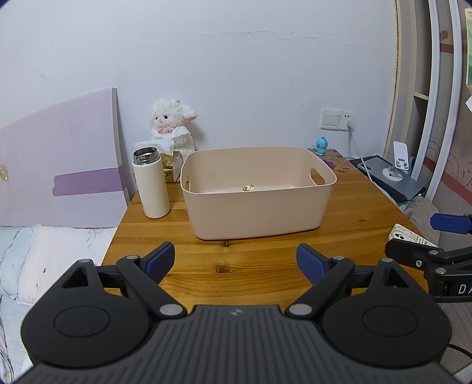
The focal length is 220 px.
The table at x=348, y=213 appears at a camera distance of 0.49 metres.
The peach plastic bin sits 0.37 metres from the camera.
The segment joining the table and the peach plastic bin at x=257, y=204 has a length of 0.27 metres.
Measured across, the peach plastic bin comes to 0.27 metres.
